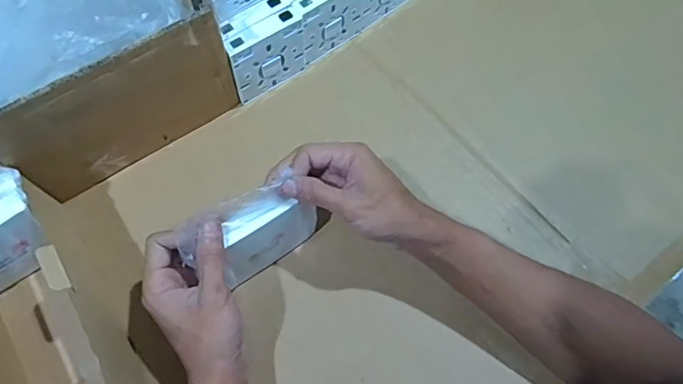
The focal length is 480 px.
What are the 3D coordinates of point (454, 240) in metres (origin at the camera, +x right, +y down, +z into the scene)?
(0.093, 0.040, 0.399)

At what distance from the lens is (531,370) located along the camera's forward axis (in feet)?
1.420

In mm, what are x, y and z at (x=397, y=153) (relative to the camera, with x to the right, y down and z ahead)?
(62, -42, 535)

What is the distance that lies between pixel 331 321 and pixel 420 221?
141 millimetres

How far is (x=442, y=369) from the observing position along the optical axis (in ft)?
1.487

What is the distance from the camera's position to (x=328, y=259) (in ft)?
1.559

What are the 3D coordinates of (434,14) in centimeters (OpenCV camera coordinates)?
(12.5, -23.8, 64.8)

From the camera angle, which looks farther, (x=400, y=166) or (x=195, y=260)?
(x=400, y=166)

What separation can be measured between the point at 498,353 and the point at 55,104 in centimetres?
43.6

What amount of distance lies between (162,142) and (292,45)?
17.5 cm

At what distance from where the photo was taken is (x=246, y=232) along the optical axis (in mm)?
392

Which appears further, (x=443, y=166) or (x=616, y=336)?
(x=443, y=166)

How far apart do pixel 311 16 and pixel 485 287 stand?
1.063 ft

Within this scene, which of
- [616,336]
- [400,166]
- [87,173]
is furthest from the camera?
[400,166]

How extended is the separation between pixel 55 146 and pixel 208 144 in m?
0.152

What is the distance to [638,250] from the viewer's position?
49.3 cm

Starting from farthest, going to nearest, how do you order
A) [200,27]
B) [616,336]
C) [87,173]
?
[87,173], [200,27], [616,336]

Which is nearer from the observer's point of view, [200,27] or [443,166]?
[200,27]

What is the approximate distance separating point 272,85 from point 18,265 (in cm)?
31.1

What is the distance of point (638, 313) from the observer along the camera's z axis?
0.395 meters

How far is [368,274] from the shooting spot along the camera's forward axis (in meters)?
0.472

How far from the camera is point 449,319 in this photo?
456mm

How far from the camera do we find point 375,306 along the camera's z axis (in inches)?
18.36
